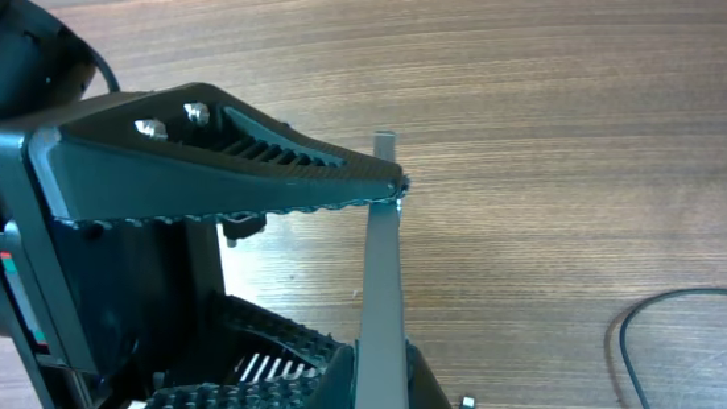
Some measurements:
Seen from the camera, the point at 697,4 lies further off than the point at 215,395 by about 0.29 m.
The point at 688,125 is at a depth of 0.39 m.
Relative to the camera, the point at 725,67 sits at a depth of 0.40 m.
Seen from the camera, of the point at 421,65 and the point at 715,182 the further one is the point at 421,65.
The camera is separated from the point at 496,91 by 0.43 m.
